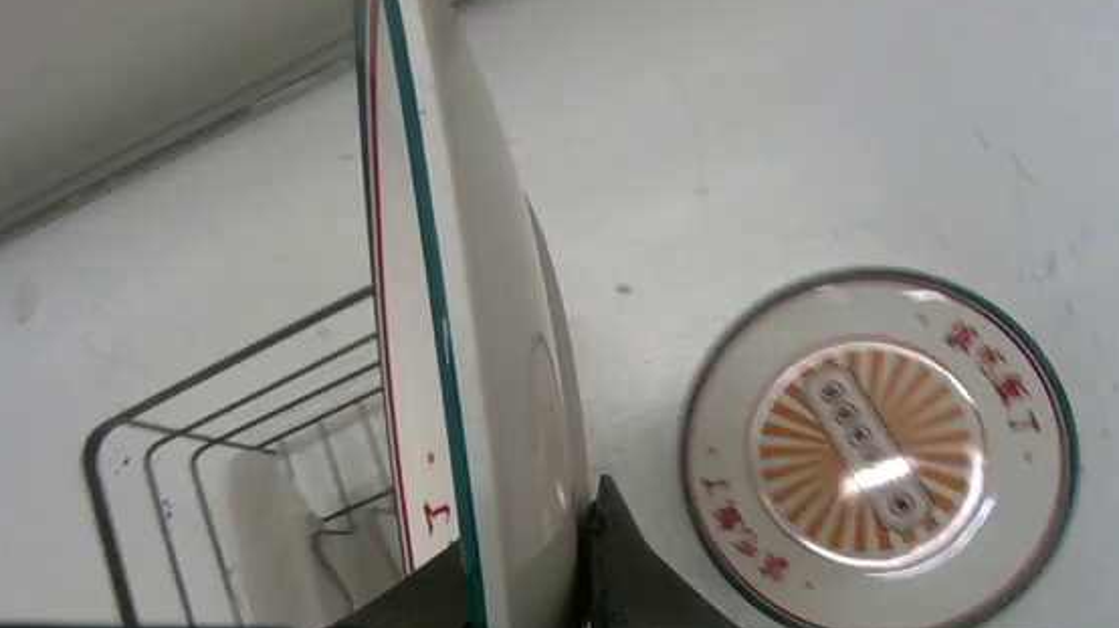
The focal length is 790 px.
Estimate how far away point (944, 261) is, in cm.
43.5
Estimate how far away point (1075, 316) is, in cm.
41.6
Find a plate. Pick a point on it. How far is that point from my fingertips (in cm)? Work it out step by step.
Where the fingertips would meet: pixel (562, 496), depth ~ 14.9 cm
Plate: pixel (881, 435), depth ~ 43.2 cm
Ahead = object depth - fingertip depth = 43.2 - 14.9 = 28.3 cm
Right of the fingertips ~ 16.2 cm
Down from the fingertips ~ -0.2 cm
Total distance = sqrt(ahead**2 + right**2 + down**2) = sqrt(28.3**2 + 16.2**2 + (-0.2)**2) = 32.6 cm
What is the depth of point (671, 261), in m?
0.47
